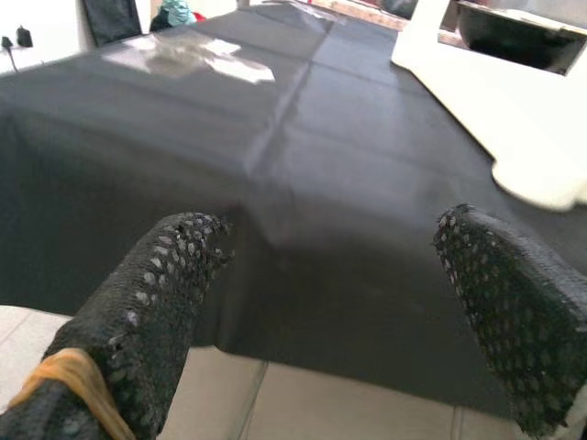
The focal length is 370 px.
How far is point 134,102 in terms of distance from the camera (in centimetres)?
21.0

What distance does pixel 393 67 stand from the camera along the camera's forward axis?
1.488 ft

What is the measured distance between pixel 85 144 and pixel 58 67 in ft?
0.27

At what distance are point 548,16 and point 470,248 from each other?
1.05 metres

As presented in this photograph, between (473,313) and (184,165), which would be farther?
(184,165)

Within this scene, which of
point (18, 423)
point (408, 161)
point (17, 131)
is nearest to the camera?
point (18, 423)

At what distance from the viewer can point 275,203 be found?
18.0cm

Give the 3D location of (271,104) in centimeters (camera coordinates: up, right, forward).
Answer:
(7.9, -1.9, 25.9)

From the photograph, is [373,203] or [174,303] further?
[373,203]

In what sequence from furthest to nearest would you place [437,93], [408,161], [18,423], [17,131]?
[437,93] > [408,161] > [17,131] > [18,423]

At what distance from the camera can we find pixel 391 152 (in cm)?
24.2

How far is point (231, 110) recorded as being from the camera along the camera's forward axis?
0.770ft

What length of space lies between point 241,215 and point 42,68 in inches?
6.14

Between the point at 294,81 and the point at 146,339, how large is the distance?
0.29 meters

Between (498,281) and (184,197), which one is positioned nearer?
(498,281)

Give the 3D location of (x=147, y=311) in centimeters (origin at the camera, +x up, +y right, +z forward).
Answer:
(-1.6, -2.5, 6.1)

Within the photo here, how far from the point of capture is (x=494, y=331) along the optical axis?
0.08m

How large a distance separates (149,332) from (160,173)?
132mm

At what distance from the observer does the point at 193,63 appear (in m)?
0.29

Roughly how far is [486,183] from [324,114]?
12.0 centimetres

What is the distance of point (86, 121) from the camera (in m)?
0.18

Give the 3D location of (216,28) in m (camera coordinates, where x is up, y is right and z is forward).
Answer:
(0.210, -0.091, 0.410)

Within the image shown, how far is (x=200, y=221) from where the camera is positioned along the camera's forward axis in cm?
9.2
